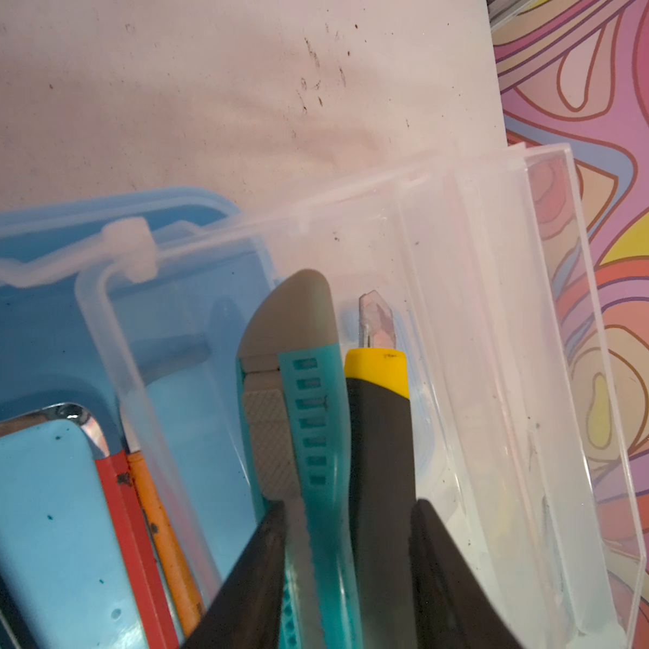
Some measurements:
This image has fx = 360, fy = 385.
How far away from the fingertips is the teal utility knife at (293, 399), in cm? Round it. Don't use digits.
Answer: three centimetres
